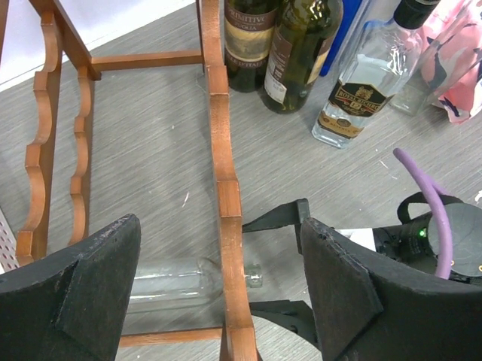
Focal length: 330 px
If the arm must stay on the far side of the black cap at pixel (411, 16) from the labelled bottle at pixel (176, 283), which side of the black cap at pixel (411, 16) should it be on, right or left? Right.
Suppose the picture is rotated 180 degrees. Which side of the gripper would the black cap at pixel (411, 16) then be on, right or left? Left.
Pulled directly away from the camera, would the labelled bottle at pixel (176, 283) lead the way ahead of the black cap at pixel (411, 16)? Yes.
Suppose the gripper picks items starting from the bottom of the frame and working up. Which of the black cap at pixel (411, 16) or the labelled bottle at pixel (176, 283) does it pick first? The labelled bottle.
